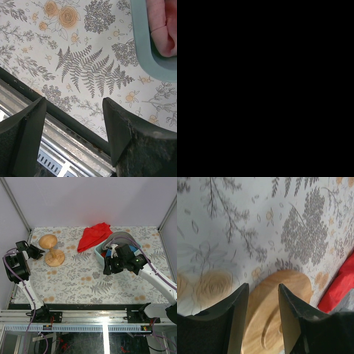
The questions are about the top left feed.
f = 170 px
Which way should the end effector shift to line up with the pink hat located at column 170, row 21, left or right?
right
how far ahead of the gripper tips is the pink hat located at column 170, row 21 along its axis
3.1 in
